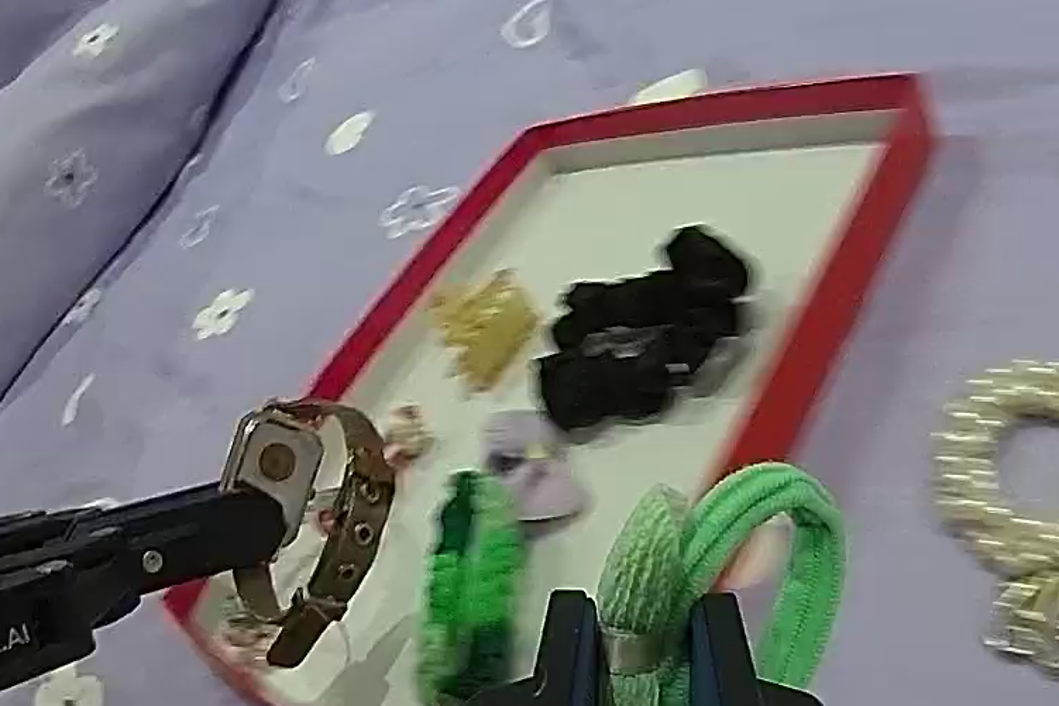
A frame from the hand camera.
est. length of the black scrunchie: 8 cm
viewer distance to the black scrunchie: 27 cm
